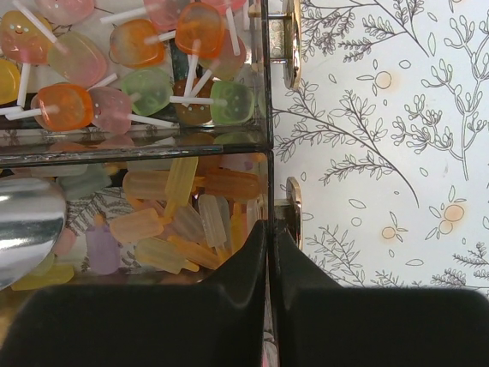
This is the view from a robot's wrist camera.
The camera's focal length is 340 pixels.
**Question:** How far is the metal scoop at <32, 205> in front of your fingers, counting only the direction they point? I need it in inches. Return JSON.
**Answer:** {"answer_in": 0.4}

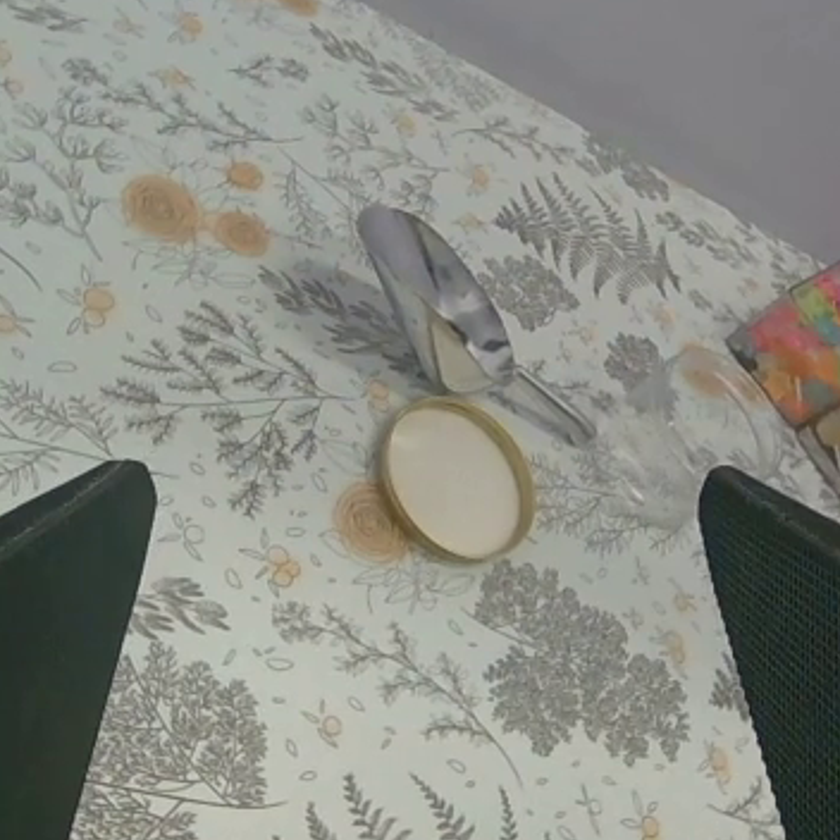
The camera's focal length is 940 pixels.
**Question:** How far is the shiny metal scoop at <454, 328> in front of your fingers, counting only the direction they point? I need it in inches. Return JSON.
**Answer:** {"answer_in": 8.8}

